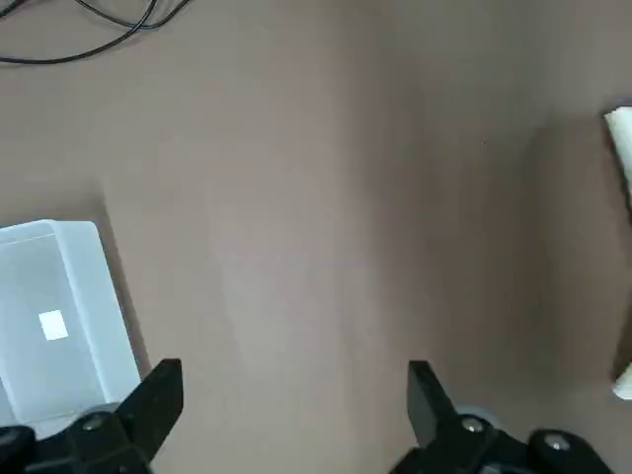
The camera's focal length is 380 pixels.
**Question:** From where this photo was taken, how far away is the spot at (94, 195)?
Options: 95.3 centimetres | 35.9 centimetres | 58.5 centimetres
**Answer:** 58.5 centimetres

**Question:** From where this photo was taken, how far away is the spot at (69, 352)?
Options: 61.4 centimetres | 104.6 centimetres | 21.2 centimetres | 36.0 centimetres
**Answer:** 61.4 centimetres

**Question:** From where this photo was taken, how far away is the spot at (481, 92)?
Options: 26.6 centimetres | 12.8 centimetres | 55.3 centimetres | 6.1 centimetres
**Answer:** 55.3 centimetres

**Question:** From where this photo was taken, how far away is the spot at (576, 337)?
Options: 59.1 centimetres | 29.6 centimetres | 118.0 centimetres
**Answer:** 59.1 centimetres

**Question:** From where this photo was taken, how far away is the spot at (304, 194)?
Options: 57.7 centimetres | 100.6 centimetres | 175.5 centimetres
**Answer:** 57.7 centimetres

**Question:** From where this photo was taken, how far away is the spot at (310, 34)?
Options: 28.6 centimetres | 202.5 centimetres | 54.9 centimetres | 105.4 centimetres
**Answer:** 54.9 centimetres

